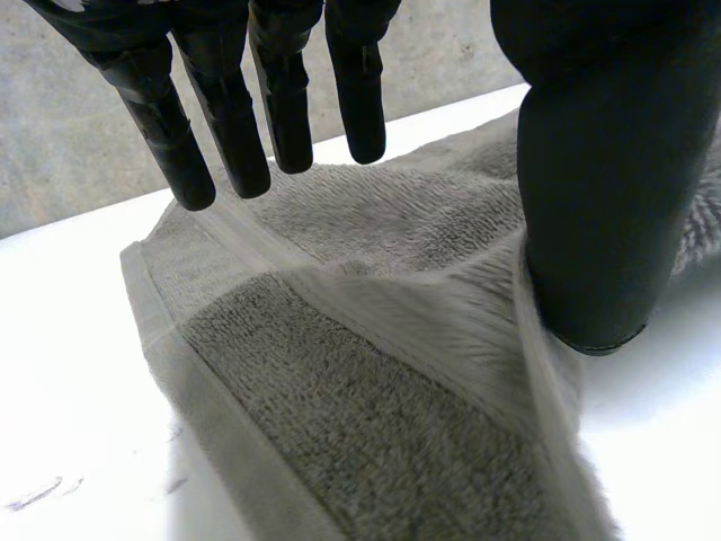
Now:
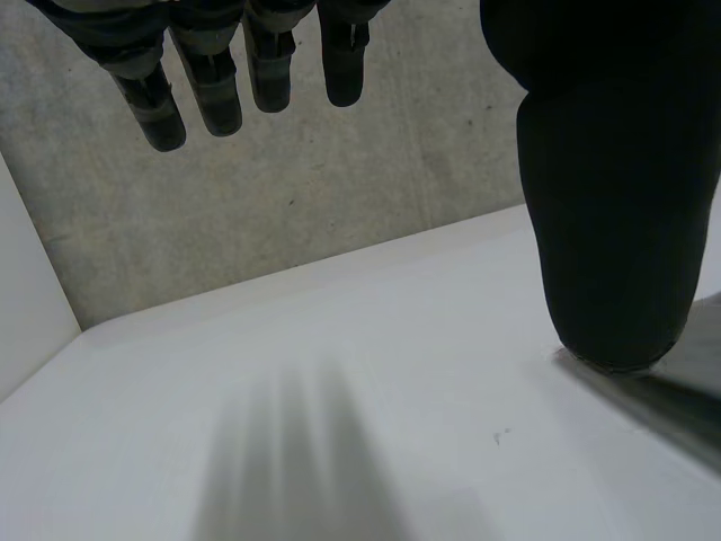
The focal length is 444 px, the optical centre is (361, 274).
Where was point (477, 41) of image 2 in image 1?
out of view
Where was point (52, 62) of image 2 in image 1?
out of view
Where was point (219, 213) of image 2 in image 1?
[123, 113]
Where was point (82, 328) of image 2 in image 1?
out of view
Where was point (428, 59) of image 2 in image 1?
out of view
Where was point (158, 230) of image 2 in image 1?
[53, 133]
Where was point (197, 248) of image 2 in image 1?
[103, 154]
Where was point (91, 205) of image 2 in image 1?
out of view
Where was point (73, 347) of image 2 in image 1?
out of view
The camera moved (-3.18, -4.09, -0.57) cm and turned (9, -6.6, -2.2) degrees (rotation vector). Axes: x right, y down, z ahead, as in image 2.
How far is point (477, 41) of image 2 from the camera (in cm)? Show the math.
Match in image 1: out of view, so can't triangulate
Estimated depth ~ 68.2 cm
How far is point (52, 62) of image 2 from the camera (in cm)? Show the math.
Match in image 1: out of view, so can't triangulate
Estimated depth ~ 58.8 cm
